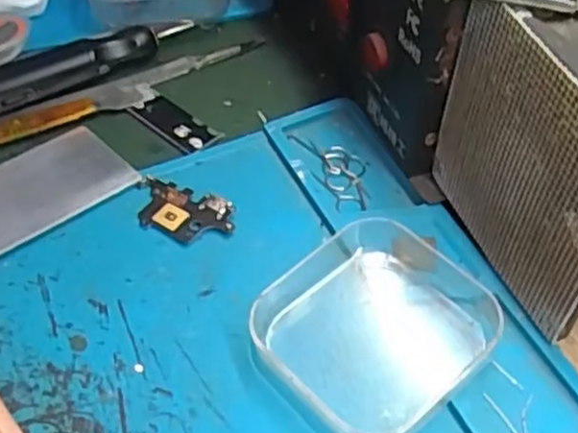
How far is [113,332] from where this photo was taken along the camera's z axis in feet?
0.769

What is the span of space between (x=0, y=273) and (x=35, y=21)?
0.455 ft

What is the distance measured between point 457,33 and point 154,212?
123 mm

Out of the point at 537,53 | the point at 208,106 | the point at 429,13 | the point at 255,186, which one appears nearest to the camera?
the point at 537,53

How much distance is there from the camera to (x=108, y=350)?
0.230 metres

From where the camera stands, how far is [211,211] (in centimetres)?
26.3

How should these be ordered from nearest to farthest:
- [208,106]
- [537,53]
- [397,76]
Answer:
[537,53] < [397,76] < [208,106]

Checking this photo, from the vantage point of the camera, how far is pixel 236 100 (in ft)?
1.029

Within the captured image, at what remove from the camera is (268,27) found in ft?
1.114

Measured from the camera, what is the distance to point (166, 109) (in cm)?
30.6

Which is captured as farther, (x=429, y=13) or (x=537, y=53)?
(x=429, y=13)

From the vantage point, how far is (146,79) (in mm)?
316

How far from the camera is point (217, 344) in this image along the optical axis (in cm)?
23.0

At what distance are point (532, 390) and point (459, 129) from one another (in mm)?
88

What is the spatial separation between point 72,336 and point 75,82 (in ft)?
0.399

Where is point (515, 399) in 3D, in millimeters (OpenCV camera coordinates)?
(69, 56, 213)

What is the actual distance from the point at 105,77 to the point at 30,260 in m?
0.096

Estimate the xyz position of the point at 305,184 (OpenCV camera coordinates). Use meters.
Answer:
(0.007, -0.012, 0.274)

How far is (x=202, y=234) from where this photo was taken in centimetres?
25.8

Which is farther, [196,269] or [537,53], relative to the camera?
[196,269]

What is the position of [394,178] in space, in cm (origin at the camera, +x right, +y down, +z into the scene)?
(4.0, -1.4, 27.3)

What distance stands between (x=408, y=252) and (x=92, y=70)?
160 mm

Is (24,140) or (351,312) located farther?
(24,140)
